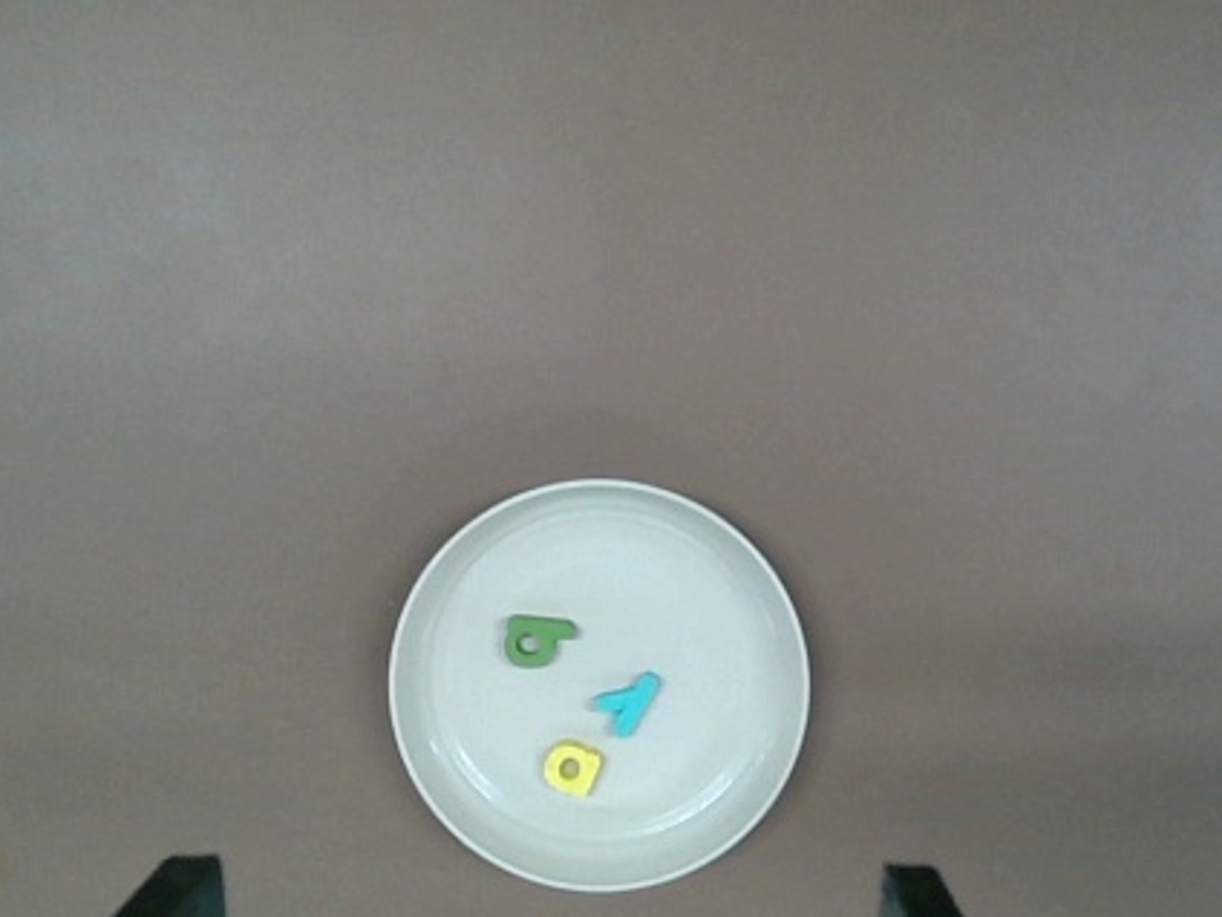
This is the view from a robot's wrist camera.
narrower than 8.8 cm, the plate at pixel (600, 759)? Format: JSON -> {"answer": false}
